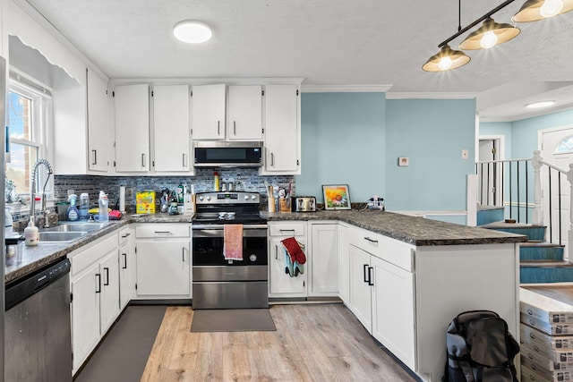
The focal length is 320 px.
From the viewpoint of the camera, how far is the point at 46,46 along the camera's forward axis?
7.48ft

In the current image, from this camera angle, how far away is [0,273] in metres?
1.17

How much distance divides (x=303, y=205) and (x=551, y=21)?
256cm

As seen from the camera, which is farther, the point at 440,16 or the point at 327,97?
the point at 327,97

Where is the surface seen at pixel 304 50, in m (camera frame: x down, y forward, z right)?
(-1.21, 2.76, 0.16)

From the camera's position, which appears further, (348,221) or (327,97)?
(327,97)

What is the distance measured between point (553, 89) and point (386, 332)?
3978 millimetres

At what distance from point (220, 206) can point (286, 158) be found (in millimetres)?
925

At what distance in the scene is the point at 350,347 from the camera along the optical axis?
2.41m

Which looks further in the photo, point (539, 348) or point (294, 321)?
point (294, 321)

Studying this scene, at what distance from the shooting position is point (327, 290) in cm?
324

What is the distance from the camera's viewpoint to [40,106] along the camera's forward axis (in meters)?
2.84

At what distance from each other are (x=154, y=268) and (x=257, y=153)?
156cm

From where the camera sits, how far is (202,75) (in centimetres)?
337

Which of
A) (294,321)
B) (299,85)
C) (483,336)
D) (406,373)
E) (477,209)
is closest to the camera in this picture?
(483,336)

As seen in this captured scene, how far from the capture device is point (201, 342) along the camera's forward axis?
250 centimetres

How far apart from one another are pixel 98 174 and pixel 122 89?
0.99m

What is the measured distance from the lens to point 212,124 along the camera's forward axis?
11.3 feet

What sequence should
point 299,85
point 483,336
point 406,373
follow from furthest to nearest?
point 299,85, point 406,373, point 483,336

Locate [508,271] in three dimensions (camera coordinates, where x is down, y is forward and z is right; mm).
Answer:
(466, 1849, 1282)

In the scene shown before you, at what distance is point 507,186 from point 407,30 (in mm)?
4898

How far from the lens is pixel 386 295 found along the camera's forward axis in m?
2.15

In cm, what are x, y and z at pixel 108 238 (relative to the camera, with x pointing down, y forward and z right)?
(38, 255, -142)
